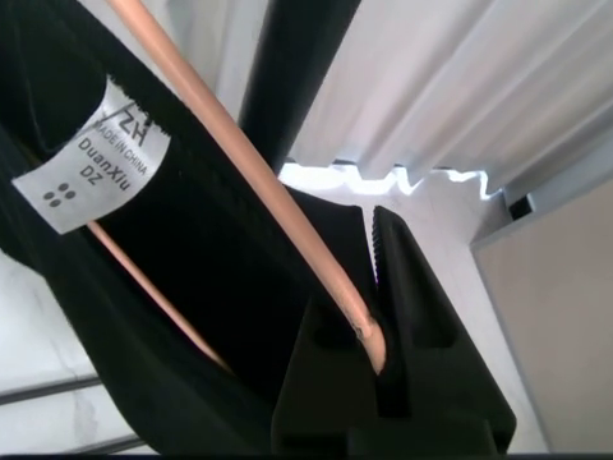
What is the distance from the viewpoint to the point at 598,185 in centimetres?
107.6

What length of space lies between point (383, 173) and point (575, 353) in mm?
796

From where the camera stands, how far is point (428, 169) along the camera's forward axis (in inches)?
55.15

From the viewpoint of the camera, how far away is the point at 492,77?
105.2cm

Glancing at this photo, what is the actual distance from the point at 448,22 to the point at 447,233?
0.76 metres

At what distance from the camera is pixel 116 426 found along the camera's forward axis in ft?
2.99

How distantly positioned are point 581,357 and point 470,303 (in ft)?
1.15

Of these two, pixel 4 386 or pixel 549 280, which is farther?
pixel 549 280

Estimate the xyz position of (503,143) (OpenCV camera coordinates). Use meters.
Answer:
(0.702, -0.308, 1.429)

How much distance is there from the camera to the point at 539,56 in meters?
0.99

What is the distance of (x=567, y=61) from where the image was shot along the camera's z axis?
1.05 meters

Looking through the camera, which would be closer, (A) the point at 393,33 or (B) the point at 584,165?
(A) the point at 393,33

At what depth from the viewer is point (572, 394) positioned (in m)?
1.14

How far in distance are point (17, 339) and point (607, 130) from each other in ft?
5.39

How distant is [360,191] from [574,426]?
950 millimetres

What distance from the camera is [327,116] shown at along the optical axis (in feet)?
3.75

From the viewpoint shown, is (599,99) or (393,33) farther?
(599,99)

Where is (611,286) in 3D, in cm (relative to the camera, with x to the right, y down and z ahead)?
(81.4, 15.2, 104.9)

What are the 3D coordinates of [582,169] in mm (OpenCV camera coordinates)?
(881, -194, 1259)

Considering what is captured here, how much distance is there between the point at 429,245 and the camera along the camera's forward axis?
4.609 ft

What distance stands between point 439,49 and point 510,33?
0.17 m
